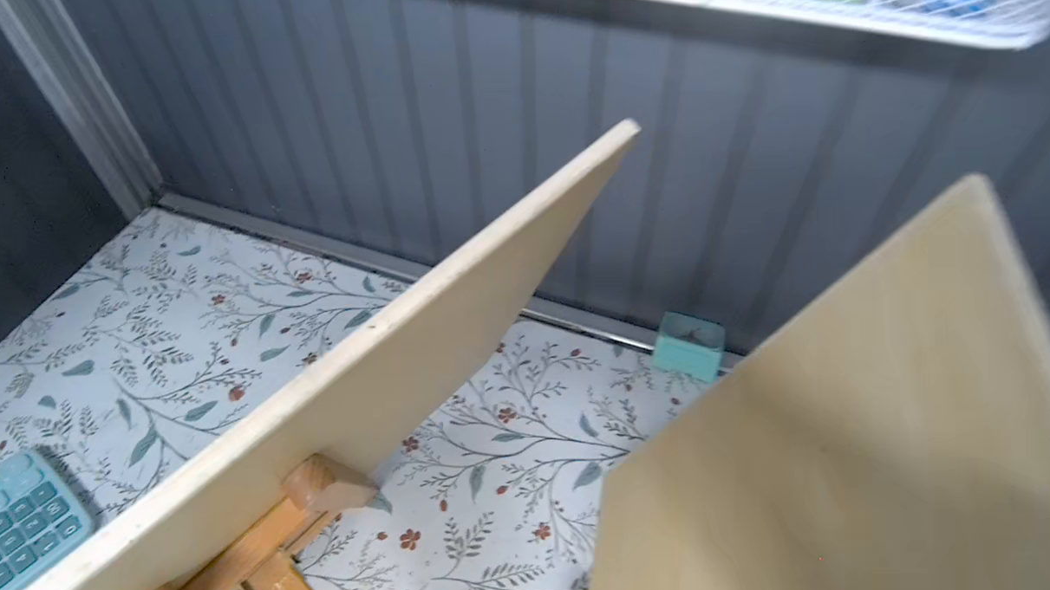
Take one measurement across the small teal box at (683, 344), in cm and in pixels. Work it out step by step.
Actual size ≈ 6.0 cm
Edge pixels: (657, 337), (723, 355)
Size in the image = √((723 - 657)² + (355 - 337)²) = 68 px
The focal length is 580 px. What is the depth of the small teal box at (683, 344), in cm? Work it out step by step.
Distance from the camera = focal length · actual size / size in the image = 580 · 6.0 / 68 = 51.2 cm
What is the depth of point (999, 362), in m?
0.176
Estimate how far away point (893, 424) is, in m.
0.204
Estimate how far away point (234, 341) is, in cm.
60.7
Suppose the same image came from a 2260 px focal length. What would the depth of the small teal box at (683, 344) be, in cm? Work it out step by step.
Distance from the camera = focal length · actual size / size in the image = 2260 · 6.0 / 68 = 199.4 cm
